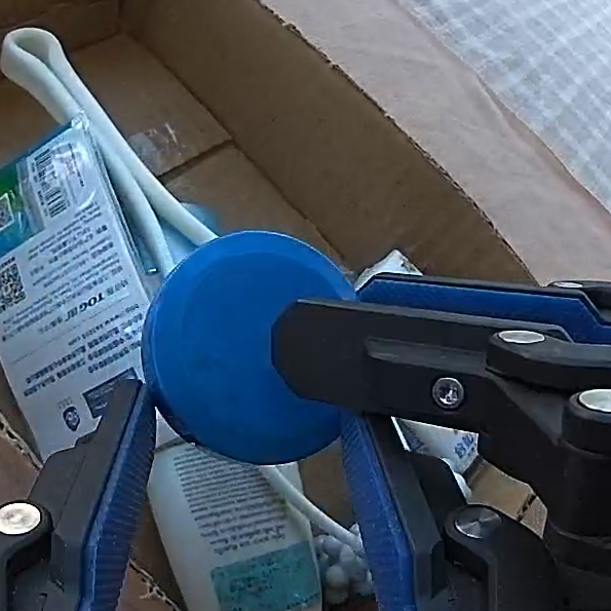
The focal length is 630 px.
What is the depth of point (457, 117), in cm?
36.6
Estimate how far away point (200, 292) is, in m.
0.124
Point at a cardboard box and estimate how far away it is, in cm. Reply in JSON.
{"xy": [258, 131], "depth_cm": 27.2}
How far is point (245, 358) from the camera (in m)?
0.121
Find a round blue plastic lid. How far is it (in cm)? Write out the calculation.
Location: (206, 340)
Opposite edges: (233, 457), (257, 232)
Size in pixels = sqrt((257 - 233)^2 + (457 - 232)^2) = 226 px
Actual size: about 4.5 cm
Distance = focal length * actual size / size in pixels = 630 * 4.5 / 226 = 12.5 cm
